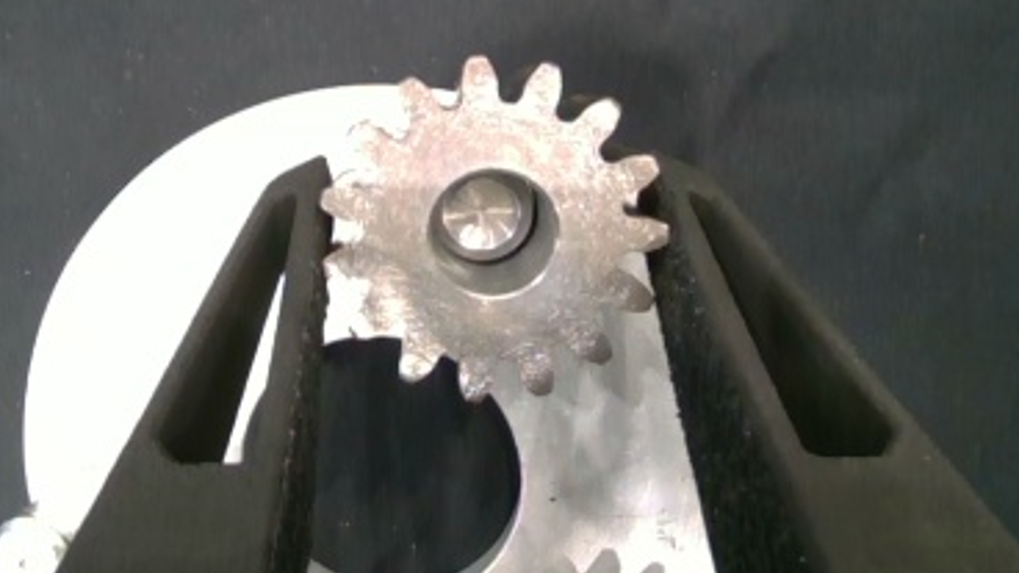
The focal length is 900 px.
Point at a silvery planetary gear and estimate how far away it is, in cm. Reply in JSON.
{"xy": [488, 225], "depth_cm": 11.1}
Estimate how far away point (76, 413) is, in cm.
16.6
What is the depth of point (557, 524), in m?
0.153
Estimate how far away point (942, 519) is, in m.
0.070
